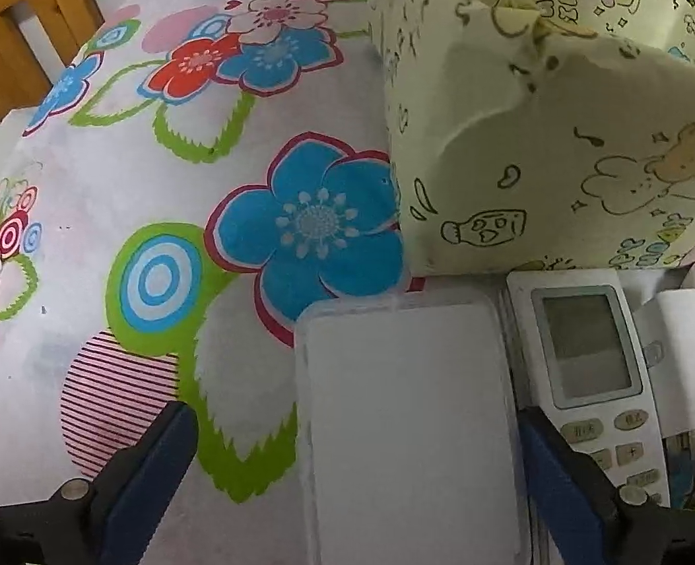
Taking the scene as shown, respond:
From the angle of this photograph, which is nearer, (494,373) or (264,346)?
(494,373)

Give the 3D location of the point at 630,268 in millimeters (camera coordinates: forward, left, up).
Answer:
(130, -110, 6)

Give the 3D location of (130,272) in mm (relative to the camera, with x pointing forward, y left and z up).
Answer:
(148, 88, 4)

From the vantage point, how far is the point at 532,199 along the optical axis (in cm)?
9.2

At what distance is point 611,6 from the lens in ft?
0.50

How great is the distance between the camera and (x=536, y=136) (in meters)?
0.07

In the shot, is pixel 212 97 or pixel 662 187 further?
pixel 212 97

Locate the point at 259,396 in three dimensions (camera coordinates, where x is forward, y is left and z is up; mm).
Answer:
(127, 29, -37)

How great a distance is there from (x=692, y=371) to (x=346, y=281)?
122mm

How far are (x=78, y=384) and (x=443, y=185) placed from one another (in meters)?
0.15

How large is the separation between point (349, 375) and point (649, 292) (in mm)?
132

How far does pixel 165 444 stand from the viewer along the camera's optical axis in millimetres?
86

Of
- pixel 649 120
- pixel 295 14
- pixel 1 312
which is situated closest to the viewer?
pixel 649 120

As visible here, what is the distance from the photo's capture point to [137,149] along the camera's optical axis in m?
0.18

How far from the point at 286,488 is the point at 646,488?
0.368ft

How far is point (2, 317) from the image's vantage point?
141 mm

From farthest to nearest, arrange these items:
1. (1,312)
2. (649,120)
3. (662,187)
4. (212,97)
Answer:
(212,97), (1,312), (662,187), (649,120)

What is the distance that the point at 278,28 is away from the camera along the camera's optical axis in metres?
0.22

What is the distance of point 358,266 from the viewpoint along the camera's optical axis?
0.477 feet

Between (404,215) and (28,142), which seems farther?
(28,142)

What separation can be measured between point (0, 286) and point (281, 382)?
15.7cm

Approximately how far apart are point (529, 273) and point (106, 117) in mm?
232

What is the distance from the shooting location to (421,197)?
0.10 m
